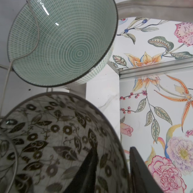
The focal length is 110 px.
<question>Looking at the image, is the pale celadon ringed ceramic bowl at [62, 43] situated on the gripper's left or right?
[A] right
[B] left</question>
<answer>[B]</answer>
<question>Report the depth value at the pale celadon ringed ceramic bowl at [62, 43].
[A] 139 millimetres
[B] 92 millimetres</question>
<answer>[A]</answer>
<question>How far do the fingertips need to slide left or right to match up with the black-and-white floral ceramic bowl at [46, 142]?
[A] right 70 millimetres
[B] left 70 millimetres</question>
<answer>[B]</answer>
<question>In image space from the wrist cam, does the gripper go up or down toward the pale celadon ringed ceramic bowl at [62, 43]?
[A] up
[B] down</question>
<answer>[A]</answer>
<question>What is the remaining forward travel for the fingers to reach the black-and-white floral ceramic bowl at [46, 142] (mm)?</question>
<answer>20 millimetres</answer>
